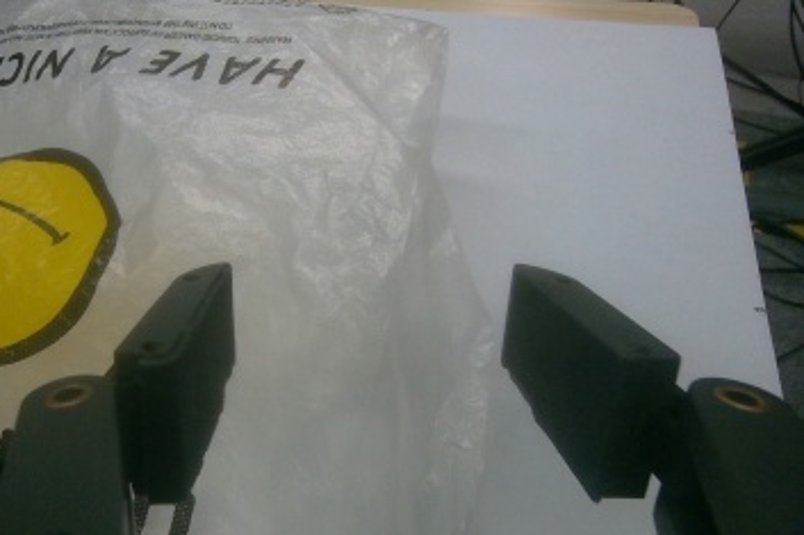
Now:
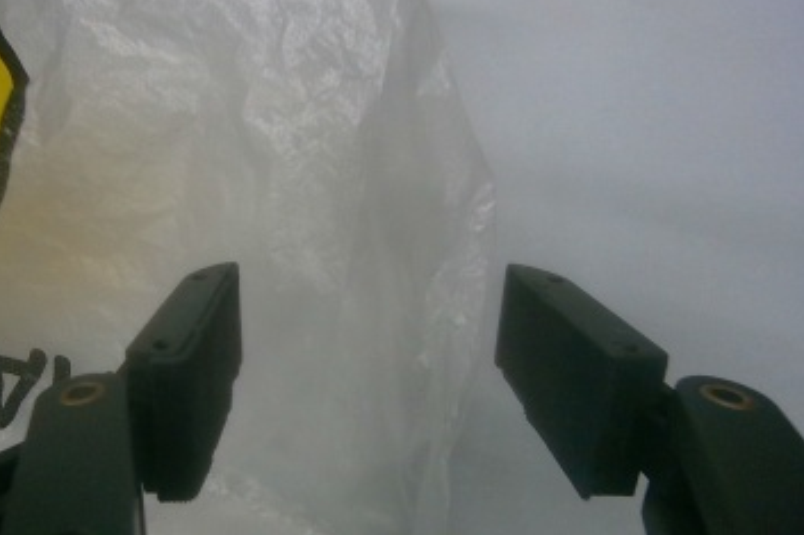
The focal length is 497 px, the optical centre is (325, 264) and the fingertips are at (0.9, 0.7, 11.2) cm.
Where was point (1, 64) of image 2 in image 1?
[99, 208]
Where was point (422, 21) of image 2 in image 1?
[434, 201]
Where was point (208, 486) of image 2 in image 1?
out of view
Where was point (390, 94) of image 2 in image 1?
[409, 254]
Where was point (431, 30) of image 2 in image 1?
[441, 207]
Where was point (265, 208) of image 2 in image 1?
[305, 338]
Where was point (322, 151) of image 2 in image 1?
[355, 296]
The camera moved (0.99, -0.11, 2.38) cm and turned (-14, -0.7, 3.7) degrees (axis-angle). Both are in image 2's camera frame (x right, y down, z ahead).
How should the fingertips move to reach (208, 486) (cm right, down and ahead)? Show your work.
Match in image 1: out of view, so can't triangulate
Depth by eye ≈ 14.5 cm
Right of the camera = (x - centre x) * depth / focal length = (208 - 325) * 14.5 / 497 = -3.4 cm
Down from the camera = (y - centre y) * depth / focal length = (486 - 264) * 14.5 / 497 = 6.5 cm
Offset = (right, down, depth) - fingertips = (-3.4, 6.5, 14.5) - (0.9, 0.7, 11.2) = (-4.3, 5.8, 3.3) cm
Between the fingers? no
